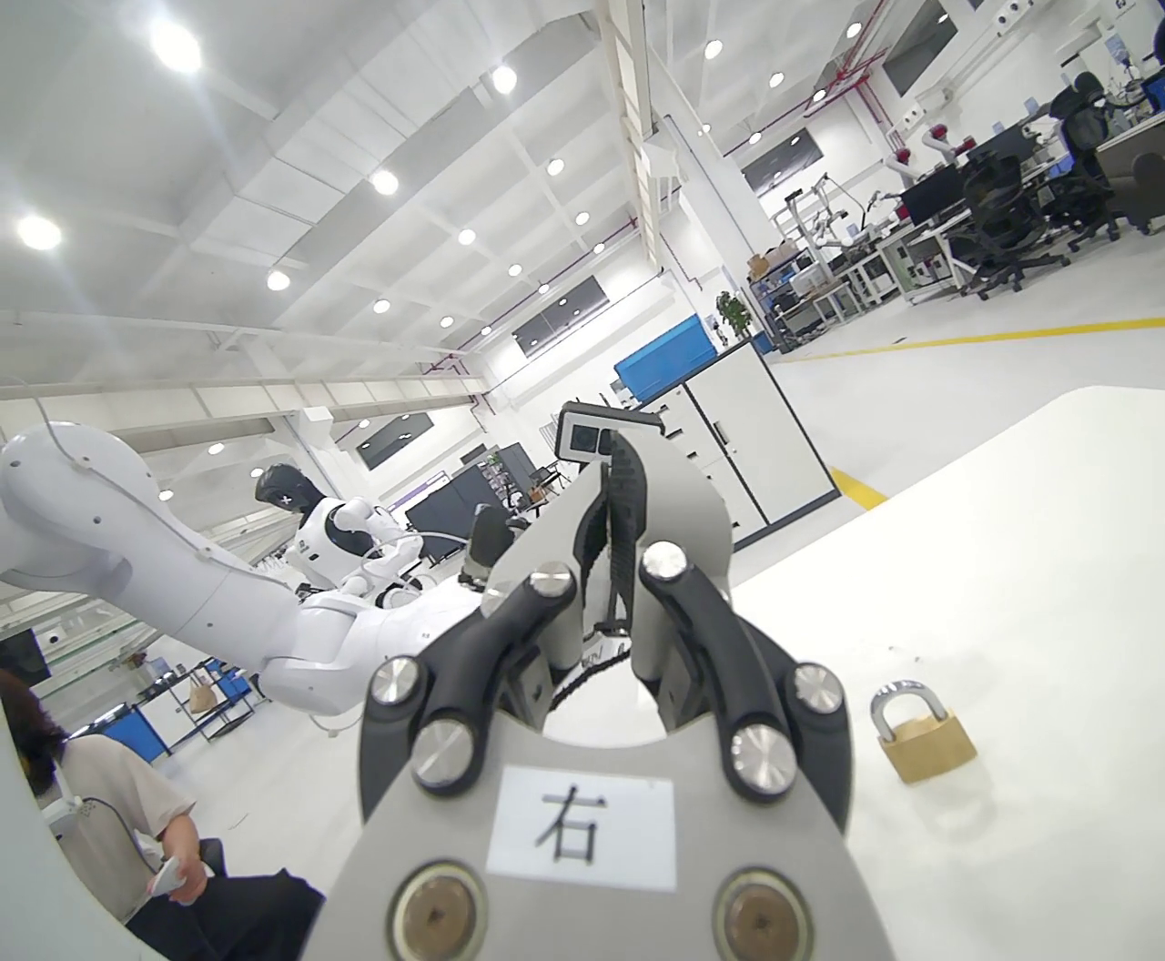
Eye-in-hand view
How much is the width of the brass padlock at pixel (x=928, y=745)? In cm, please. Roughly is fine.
I'd put it at 4 centimetres.
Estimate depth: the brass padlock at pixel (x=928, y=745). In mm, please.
Roughly 223 millimetres.
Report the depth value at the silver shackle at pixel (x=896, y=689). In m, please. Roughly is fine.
Roughly 0.25 metres from the viewpoint.
